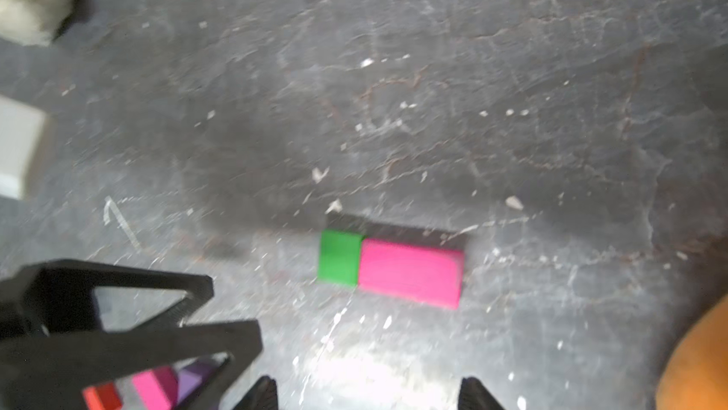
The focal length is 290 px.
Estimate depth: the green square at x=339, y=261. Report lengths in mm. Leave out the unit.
181
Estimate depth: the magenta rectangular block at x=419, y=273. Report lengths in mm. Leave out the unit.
164
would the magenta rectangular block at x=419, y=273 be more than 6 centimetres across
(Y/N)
N
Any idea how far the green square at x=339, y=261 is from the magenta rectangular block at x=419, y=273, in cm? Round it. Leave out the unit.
5
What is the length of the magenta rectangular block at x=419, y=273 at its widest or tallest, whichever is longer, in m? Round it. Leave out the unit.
0.06
